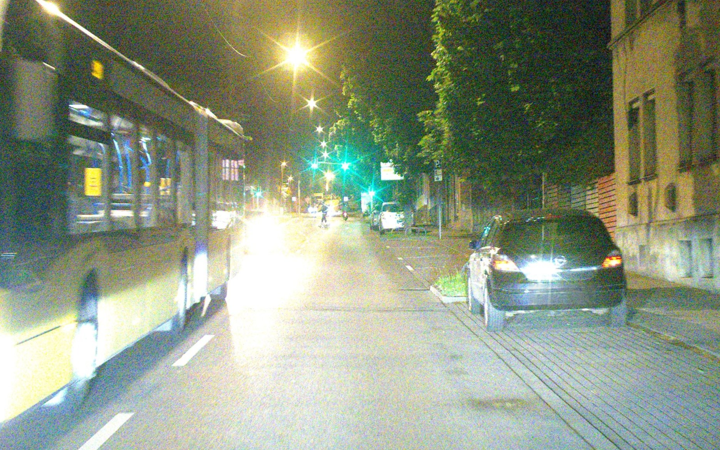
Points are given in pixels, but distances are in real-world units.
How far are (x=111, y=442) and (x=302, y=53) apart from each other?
169 ft

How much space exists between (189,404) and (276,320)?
7.72 metres

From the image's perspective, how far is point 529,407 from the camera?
10291 mm

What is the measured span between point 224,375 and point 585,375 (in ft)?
11.0

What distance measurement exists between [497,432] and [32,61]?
13.0 ft

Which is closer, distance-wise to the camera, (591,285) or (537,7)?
(591,285)

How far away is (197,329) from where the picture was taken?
16257 millimetres

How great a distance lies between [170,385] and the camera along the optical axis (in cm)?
1151

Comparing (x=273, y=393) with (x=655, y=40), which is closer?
(x=273, y=393)

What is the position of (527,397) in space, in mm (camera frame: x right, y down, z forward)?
(1366, 1403, 10854)

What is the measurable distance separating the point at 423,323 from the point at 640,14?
1140cm

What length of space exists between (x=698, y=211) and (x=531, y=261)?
761cm

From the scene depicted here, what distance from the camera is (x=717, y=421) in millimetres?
9507

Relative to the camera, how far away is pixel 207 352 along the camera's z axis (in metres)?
14.1

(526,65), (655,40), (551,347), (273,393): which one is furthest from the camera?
(655,40)

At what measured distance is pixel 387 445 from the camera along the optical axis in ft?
28.7

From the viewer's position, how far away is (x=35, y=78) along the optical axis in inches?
309

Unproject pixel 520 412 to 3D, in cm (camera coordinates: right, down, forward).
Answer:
(122, 142, 1011)

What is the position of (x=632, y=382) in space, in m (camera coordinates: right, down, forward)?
(2.37, 1.36, 11.56)

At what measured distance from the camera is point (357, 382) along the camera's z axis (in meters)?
11.7

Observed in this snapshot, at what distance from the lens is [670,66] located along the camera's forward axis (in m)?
23.9

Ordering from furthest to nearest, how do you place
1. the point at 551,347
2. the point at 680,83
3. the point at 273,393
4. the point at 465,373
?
the point at 680,83, the point at 551,347, the point at 465,373, the point at 273,393

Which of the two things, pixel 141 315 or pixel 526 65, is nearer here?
pixel 141 315
